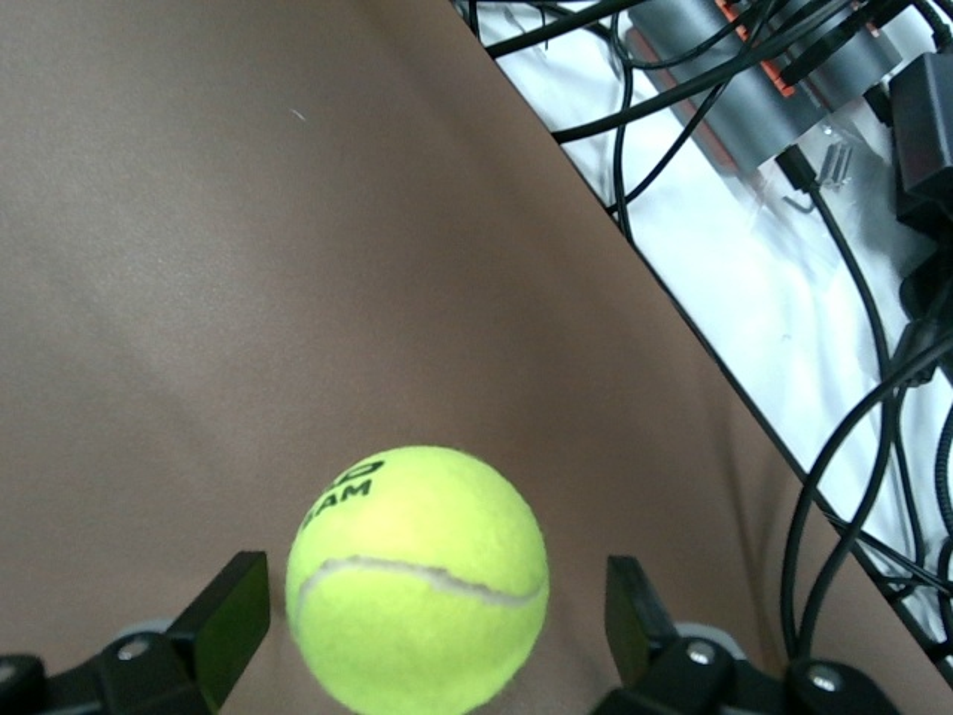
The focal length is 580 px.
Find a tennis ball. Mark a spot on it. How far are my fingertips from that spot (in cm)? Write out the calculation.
Where the fingertips would meet: pixel (442, 569), depth ≈ 16.4 cm
Tennis ball: pixel (419, 581), depth ≈ 11.5 cm
Forward = object depth − fingertip depth = 11.5 − 16.4 = -4.9 cm
Right of the fingertips ≈ -0.1 cm
Down from the fingertips ≈ -1.5 cm
Total distance = √(forward² + right² + down²) = √((-4.9)² + (-0.1)² + (-1.5)²) = 5.1 cm
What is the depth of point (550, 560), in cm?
19.1
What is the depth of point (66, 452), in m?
0.151
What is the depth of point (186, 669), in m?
0.111
